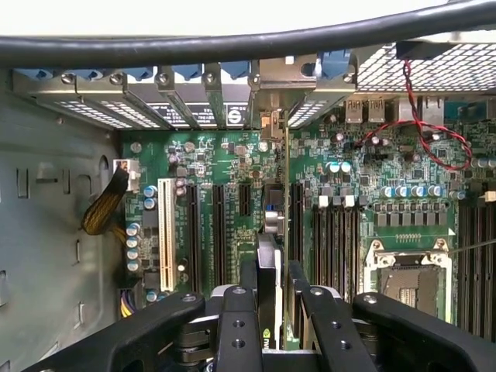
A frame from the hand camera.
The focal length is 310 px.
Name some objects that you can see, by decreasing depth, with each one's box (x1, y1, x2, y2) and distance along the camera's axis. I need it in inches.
green motherboard: [122, 117, 496, 321], 9.1 in
thick black cable: [81, 161, 129, 236], 6.9 in

